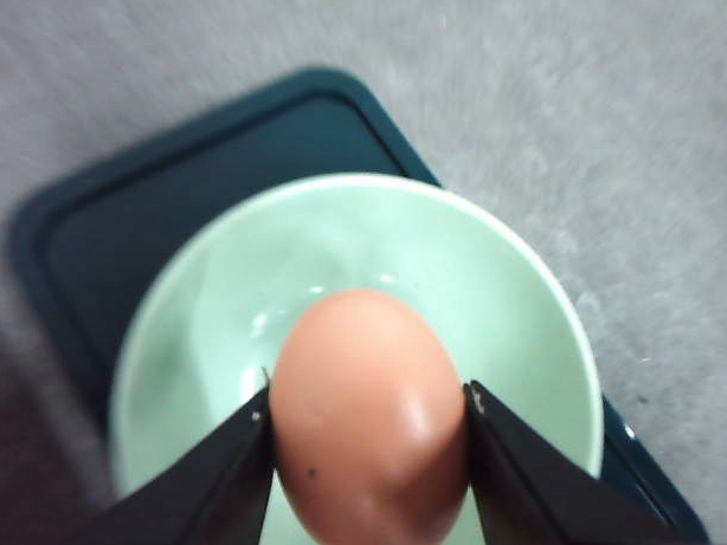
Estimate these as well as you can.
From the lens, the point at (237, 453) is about 0.094 m away.
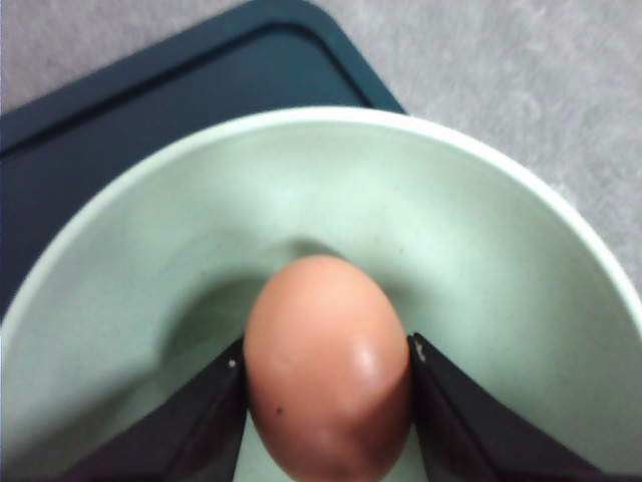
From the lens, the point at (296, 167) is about 0.118 m away.
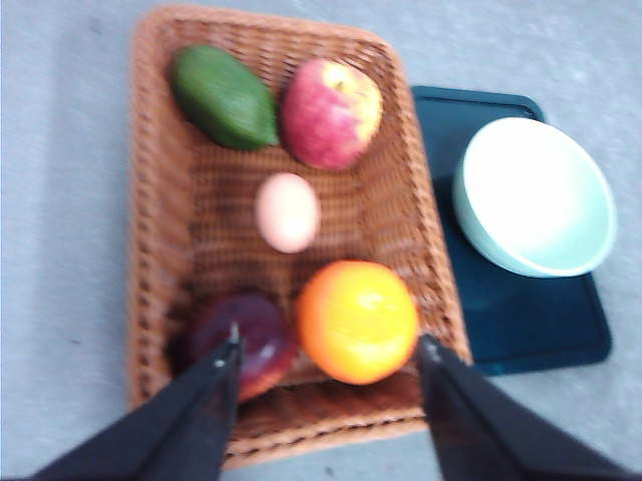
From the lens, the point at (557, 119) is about 0.493 m away.
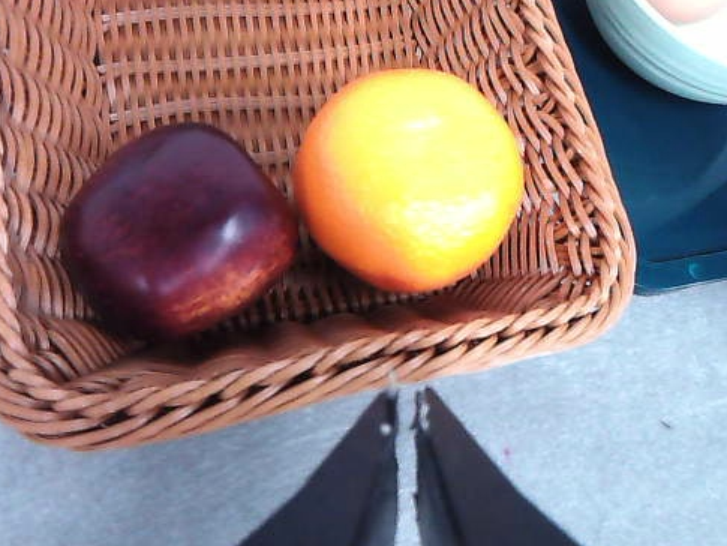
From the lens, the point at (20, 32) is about 0.224 m away.
